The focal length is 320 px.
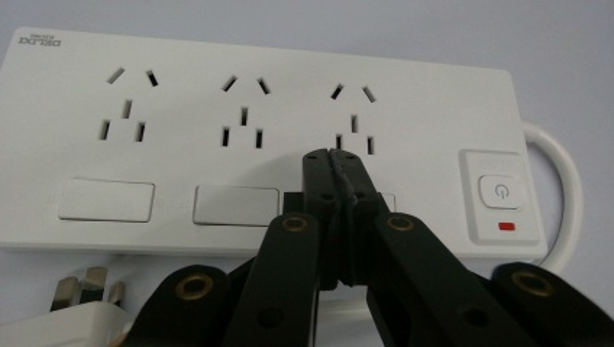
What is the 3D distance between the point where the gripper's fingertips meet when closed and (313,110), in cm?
3.3

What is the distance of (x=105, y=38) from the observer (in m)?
0.127

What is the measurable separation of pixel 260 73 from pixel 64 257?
0.108 metres

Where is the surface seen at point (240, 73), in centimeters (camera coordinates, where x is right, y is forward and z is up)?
(-2.7, 12.9, 4.2)

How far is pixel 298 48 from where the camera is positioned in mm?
165

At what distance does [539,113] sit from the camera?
169mm

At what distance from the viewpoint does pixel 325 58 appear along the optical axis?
0.136m

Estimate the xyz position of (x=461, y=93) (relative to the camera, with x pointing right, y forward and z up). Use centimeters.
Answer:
(6.8, 13.8, 3.6)

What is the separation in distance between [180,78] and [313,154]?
66 mm

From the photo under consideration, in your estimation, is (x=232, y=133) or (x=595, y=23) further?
(x=595, y=23)

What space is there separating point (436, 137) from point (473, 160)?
0.017m

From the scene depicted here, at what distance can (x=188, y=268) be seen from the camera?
2.50 inches

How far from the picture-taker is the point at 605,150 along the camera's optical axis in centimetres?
16.6

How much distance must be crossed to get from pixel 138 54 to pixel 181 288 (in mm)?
107

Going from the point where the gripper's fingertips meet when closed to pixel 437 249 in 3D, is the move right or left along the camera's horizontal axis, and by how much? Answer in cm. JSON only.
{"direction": "right", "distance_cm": 1.8}

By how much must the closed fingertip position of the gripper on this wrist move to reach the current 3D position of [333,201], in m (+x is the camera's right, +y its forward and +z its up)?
(-0.003, -0.031, -0.005)

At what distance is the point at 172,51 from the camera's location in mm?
129

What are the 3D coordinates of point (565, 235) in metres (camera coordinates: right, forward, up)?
(0.120, 0.145, -0.029)

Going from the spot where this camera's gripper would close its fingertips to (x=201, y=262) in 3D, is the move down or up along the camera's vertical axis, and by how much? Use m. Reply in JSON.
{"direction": "down", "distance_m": 0.031}

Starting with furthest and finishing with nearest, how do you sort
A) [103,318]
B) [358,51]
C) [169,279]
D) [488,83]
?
[358,51]
[488,83]
[103,318]
[169,279]

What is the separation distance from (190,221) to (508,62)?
18.8cm

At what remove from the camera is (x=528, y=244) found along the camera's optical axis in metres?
0.120

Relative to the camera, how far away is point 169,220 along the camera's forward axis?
10.9 cm

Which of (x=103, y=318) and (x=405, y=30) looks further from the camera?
(x=405, y=30)

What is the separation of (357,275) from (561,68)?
189 mm

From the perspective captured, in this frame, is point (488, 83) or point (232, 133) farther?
point (488, 83)

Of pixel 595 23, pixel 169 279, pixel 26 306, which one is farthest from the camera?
pixel 595 23
